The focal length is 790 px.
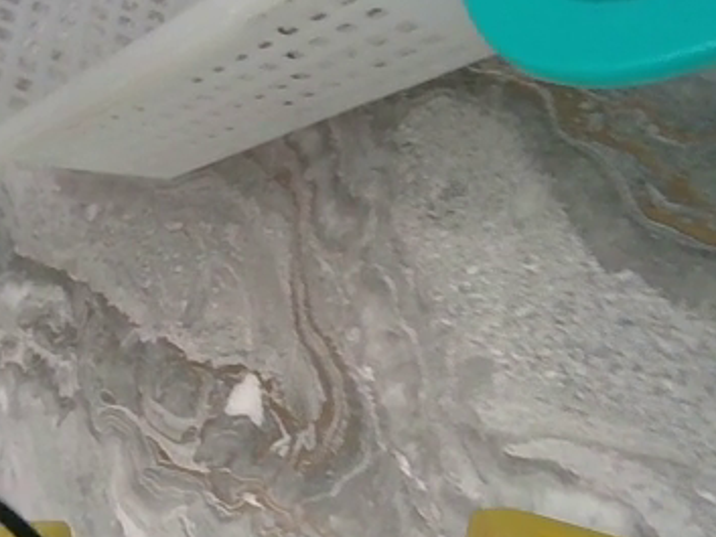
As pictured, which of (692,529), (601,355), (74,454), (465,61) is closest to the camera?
(692,529)

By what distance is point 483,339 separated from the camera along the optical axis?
0.787 ft

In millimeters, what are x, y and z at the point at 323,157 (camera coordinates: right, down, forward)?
(-14, -44, 311)

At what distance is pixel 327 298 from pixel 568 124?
100mm

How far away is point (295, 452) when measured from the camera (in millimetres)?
274

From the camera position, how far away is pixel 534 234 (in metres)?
0.240

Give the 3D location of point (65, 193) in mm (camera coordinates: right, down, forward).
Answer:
(-171, -44, 446)

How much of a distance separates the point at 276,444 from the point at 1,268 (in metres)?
0.283

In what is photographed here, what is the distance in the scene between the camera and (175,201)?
0.369 meters

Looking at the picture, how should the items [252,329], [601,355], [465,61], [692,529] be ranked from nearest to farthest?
[692,529] → [601,355] → [465,61] → [252,329]

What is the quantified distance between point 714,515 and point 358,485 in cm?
10.3

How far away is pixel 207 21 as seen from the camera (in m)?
0.192

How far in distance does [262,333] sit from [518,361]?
0.108m

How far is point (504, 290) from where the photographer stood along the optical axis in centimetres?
24.1

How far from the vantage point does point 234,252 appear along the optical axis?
329 millimetres

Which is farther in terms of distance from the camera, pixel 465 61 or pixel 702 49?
pixel 465 61

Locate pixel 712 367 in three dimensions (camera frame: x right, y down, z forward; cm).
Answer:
(8.3, 2.3, 19.8)

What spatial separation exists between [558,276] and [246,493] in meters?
0.134

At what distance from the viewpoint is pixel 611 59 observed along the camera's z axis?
0.380 ft

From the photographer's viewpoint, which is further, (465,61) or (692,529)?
(465,61)

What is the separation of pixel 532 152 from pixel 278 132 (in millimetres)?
107

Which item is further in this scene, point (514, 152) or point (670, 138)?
point (514, 152)

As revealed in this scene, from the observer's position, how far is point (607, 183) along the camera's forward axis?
0.230 meters
